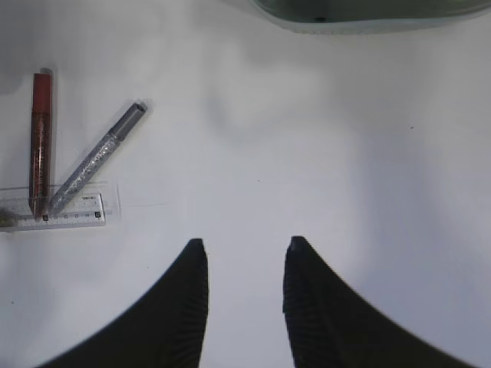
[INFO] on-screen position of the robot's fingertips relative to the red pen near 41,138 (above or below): below
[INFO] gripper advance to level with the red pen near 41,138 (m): 0.21
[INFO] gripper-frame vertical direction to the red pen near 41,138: down
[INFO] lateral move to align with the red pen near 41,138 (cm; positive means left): 17
